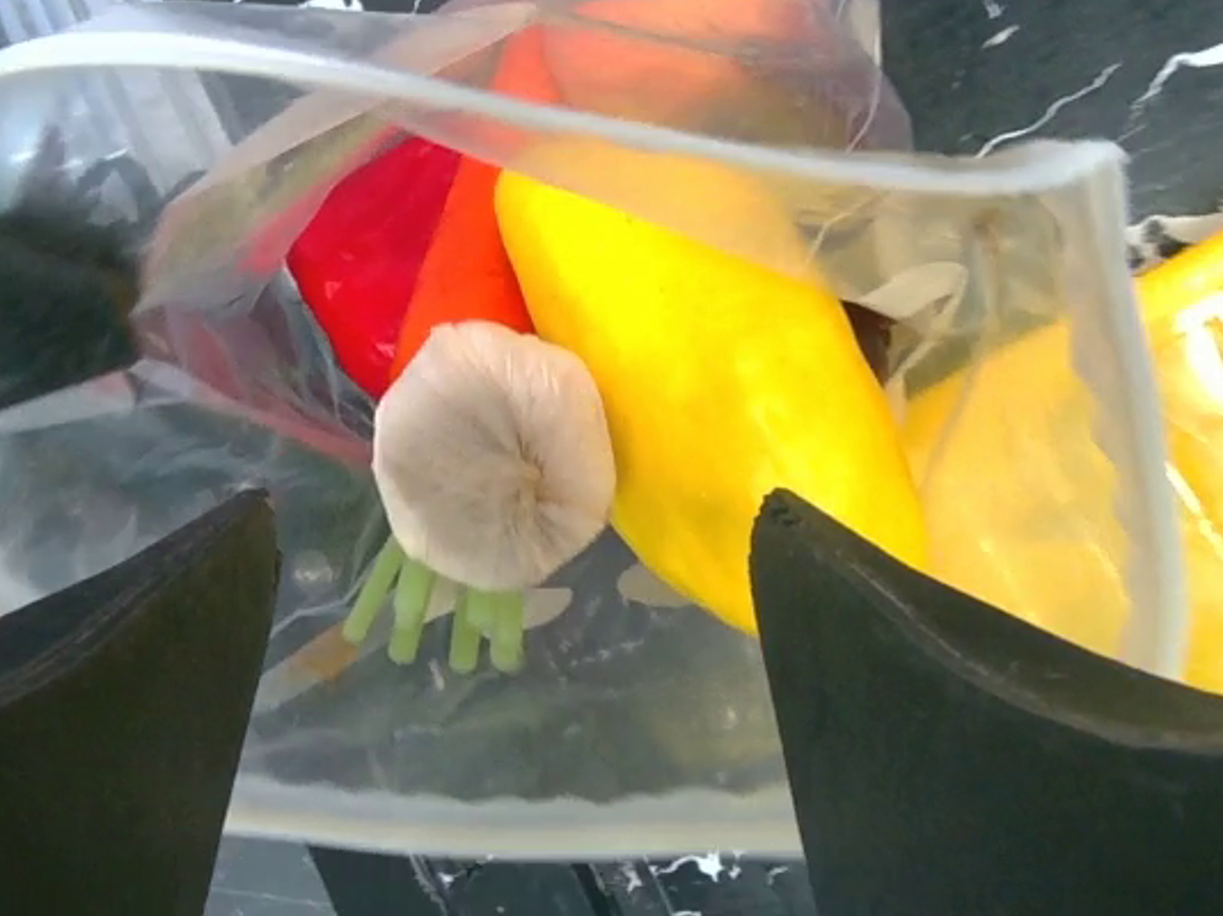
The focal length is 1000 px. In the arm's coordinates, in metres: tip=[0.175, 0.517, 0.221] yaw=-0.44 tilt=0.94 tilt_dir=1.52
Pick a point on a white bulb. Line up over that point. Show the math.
White bulb: pixel (495, 452)
Going straight down, the gripper lands at: (568, 470)
Error right in the image ~ -0.012 m
Error up in the image ~ 0.003 m
Image right, in the arm's axes = (cos(yaw), sin(yaw)) = (cos(-0.44), sin(-0.44)) = (0.905, -0.426)
Image up, in the arm's axes = (-sin(yaw), cos(yaw)) = (0.426, 0.905)
Move = error right * image right + error up * image up = -0.012 * (0.905, -0.426) + 0.003 * (0.426, 0.905) = (-0.010, 0.008) m
Goal = tip + move = (0.175, 0.517) + (-0.010, 0.008) = (0.165, 0.525) m
Distance to move = sqrt((-0.010)**2 + 0.008**2) = 0.013 m
Lined up already (within 0.02 m)? 0.013 < 0.02, so yes
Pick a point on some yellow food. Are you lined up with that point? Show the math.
Yellow food: pixel (697, 369)
Going straight down, the gripper lands at: (568, 470)
Error right in the image ~ 0.019 m
Error up in the image ~ 0.019 m
Image right, in the arm's axes = (cos(yaw), sin(yaw)) = (cos(-0.44), sin(-0.44)) = (0.905, -0.426)
Image up, in the arm's axes = (-sin(yaw), cos(yaw)) = (0.426, 0.905)
Move = error right * image right + error up * image up = 0.019 * (0.905, -0.426) + 0.019 * (0.426, 0.905) = (0.025, 0.009) m
Goal = tip + move = (0.175, 0.517) + (0.025, 0.009) = (0.200, 0.526) m
Distance to move = sqrt(0.025**2 + 0.009**2) = 0.027 m
Lined up (within 0.02 m)? 0.027 >= 0.02, so no
